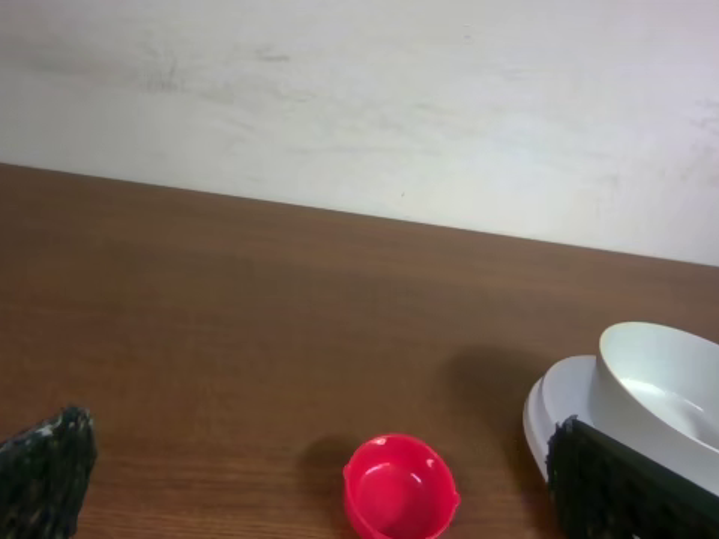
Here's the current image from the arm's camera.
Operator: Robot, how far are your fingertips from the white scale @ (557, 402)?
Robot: 27.9cm.
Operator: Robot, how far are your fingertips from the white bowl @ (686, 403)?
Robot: 34.0cm.
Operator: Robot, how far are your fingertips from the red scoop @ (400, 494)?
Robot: 20.8cm.
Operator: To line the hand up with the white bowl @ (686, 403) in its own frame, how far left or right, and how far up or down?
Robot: 24.2cm right; 15.3cm down.
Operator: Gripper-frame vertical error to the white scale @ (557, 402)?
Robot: 14.8cm down.
